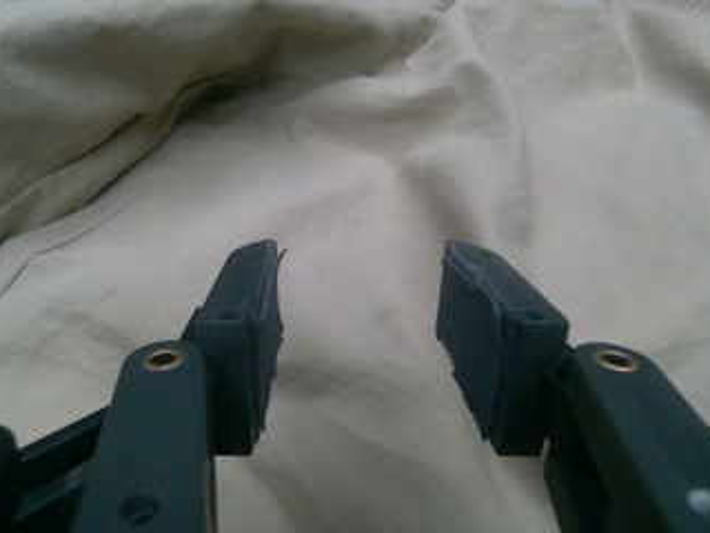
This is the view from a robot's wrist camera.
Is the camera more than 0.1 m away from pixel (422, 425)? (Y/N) Y
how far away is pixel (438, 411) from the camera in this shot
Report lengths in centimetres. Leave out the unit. 13.2
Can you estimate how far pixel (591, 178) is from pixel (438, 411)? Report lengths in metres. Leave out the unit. 0.125
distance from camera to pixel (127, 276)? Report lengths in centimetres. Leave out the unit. 14.0
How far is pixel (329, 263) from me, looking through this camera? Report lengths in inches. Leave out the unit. 6.6
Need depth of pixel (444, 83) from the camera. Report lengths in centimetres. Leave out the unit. 20.4
